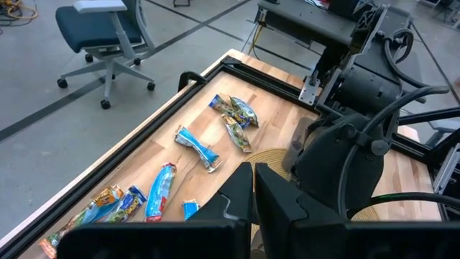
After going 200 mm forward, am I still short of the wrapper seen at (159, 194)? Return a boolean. True
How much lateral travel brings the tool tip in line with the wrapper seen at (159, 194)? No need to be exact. Left: 145 mm.
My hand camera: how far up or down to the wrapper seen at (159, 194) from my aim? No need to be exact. Down: 200 mm.
